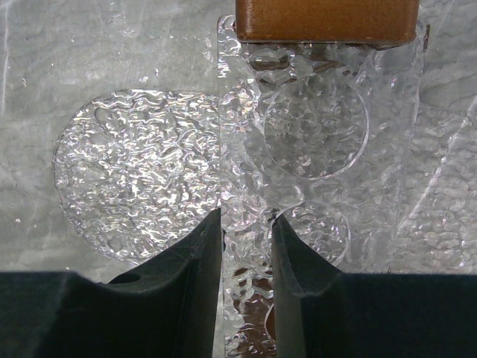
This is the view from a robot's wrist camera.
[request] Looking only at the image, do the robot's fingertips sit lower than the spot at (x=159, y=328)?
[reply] No.
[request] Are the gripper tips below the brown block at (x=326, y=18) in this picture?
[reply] Yes.
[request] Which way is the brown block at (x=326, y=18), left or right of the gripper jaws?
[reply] right
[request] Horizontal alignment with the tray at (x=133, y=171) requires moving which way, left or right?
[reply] The tray at (x=133, y=171)? left.
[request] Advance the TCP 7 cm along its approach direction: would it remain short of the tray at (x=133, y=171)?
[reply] no
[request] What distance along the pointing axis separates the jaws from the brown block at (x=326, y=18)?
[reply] The brown block at (x=326, y=18) is 2.3 cm ahead.
